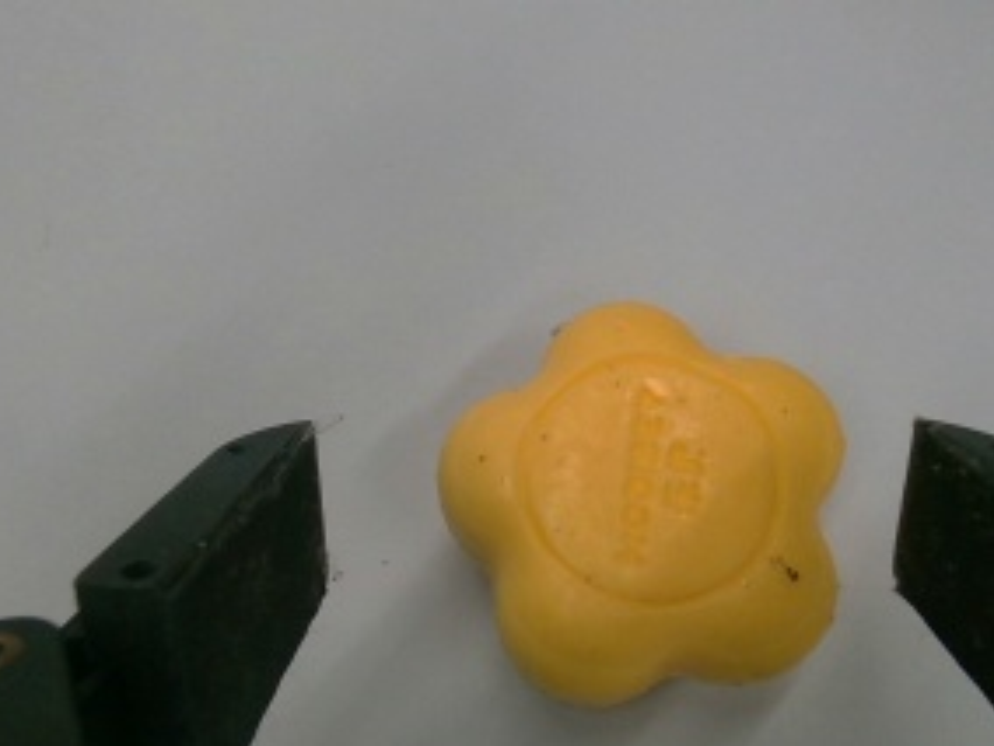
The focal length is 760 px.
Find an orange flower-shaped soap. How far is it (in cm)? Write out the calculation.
Position in the image: (638, 474)
Opposite edges: (454, 530), (837, 467)
Size in the image = √((837 - 454)² + (530 - 467)²) = 388 px
True size ≈ 6.0 cm
Depth = focal length · true size / size in the image = 760 · 6.0 / 388 = 11.8 cm
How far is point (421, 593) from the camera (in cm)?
14.2
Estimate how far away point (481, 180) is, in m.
0.18
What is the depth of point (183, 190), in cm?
17.7
